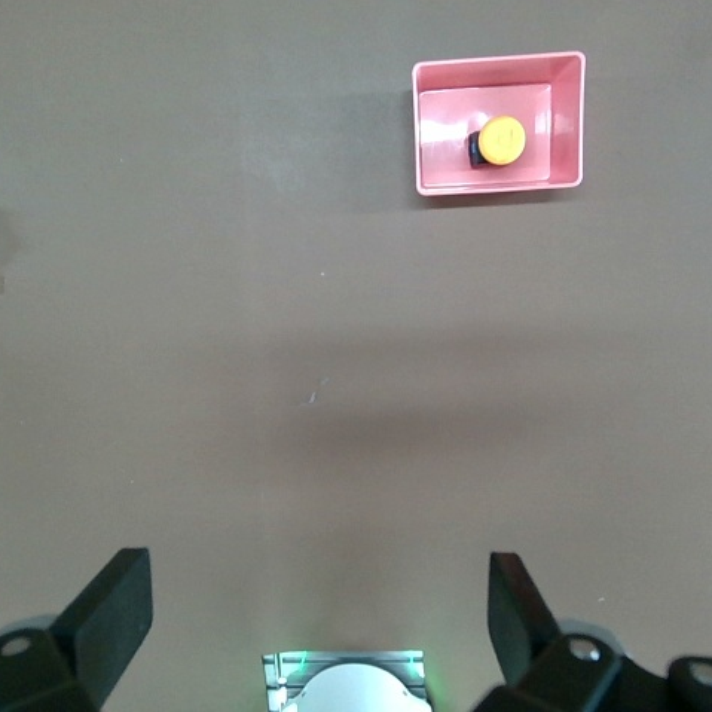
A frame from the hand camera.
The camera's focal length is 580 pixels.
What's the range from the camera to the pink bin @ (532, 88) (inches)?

21.5 in

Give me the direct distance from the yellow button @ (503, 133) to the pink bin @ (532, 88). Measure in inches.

4.0 in

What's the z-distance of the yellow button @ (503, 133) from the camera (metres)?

0.483 m

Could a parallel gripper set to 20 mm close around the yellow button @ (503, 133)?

no

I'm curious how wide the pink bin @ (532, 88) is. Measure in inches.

6.0 in

